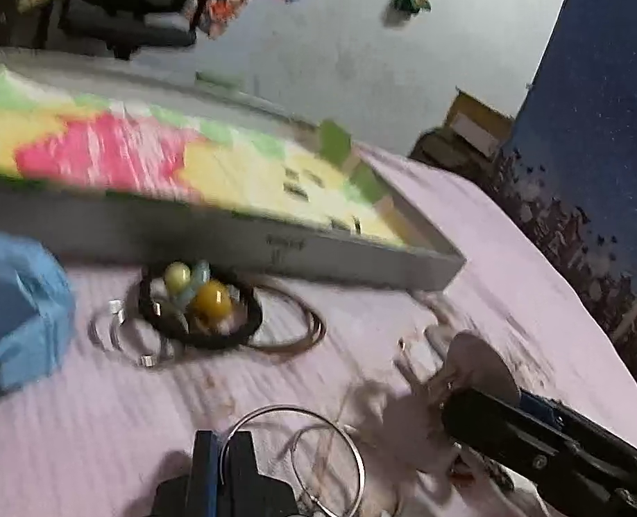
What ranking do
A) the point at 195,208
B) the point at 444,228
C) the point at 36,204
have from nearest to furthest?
1. the point at 36,204
2. the point at 195,208
3. the point at 444,228

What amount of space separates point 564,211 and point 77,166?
1410 millimetres

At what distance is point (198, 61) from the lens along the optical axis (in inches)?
76.52

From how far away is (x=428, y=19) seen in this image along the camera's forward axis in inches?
90.20

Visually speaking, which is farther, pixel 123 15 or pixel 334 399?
pixel 123 15

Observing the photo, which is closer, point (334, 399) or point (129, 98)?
point (334, 399)

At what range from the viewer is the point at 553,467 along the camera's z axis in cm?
10.9

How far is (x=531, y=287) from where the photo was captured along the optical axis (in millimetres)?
507

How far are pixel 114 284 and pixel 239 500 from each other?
0.110 meters

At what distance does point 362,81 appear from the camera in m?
2.402

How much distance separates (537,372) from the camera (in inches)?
12.17

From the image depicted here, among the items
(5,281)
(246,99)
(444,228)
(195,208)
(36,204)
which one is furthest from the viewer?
(444,228)

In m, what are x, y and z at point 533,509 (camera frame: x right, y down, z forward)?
(0.121, 0.120, 0.176)

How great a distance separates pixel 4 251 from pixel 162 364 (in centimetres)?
6.4

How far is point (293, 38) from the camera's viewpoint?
6.829 ft

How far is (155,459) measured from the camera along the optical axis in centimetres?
9.7

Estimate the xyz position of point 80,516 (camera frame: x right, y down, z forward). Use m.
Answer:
(-0.053, 0.058, 0.073)

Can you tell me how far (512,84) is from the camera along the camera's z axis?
2.850 m

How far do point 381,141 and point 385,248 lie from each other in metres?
2.606

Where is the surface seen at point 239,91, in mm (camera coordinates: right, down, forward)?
(-332, -805, 1904)

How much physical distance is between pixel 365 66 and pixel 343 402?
2512 millimetres

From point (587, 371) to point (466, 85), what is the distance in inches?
109.14

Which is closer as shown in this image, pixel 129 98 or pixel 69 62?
pixel 69 62
